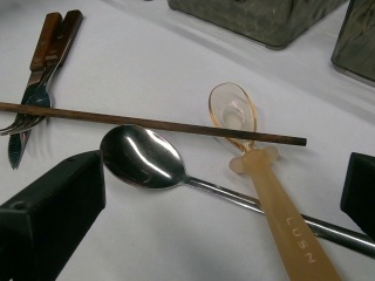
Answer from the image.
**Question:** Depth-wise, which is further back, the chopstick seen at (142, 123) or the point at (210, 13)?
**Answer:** The point at (210, 13).

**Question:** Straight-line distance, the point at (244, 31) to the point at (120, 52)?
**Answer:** Approx. 115 millimetres.

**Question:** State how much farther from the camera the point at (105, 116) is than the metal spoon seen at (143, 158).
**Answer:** Approx. 29 millimetres.

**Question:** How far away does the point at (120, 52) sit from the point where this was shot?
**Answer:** Approx. 241 millimetres.

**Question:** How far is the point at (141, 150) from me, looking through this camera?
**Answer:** Approx. 145 millimetres.

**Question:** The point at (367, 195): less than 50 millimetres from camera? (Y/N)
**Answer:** N.

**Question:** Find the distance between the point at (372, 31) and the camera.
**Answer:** Approx. 145 millimetres.

